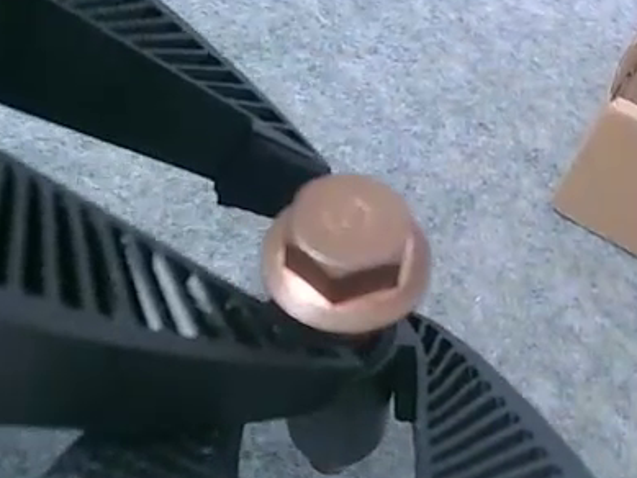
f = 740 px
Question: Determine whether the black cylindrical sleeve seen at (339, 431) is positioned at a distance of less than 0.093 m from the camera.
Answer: no

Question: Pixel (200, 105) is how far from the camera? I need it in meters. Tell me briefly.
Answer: Maybe 0.110 m.

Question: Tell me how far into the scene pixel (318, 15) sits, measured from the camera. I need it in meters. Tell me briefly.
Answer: Pixel (318, 15) sits about 0.394 m away.

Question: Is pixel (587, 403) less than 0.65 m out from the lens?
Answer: yes

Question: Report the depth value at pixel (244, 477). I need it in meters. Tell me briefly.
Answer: Close to 0.246 m.

